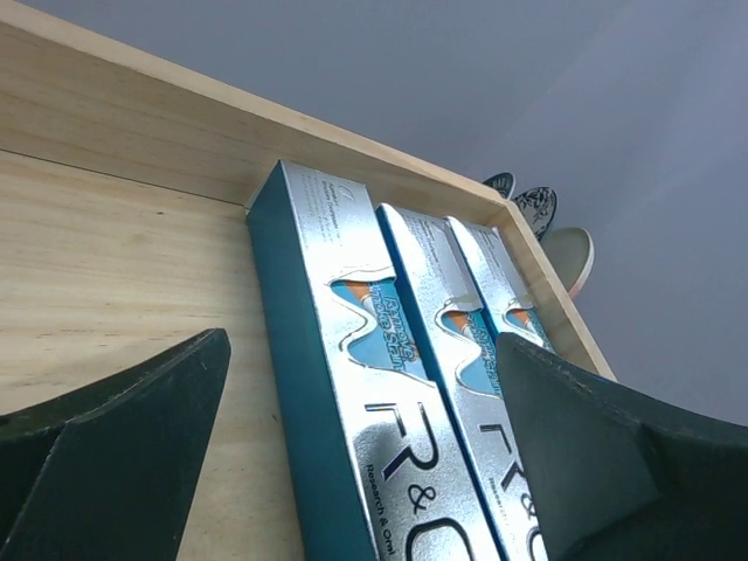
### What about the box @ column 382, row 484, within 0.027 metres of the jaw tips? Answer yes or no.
No

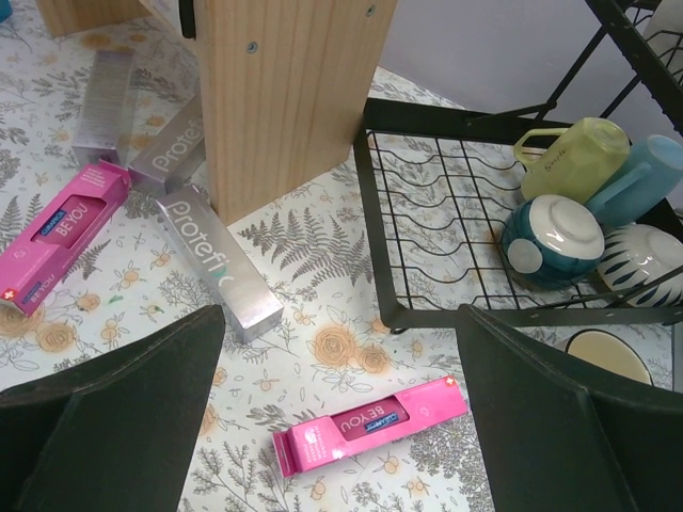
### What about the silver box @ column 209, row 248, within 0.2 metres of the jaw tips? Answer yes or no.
No

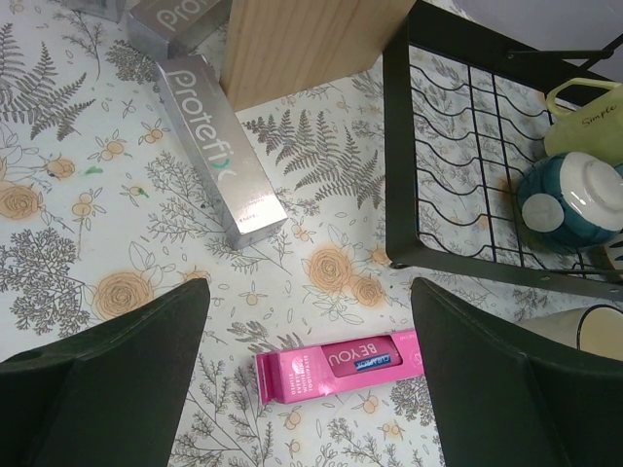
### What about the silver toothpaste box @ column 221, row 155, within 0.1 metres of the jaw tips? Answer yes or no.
No

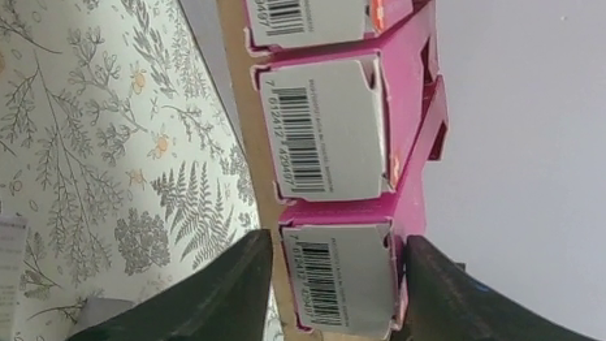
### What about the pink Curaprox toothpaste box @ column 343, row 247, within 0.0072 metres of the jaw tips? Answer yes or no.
No

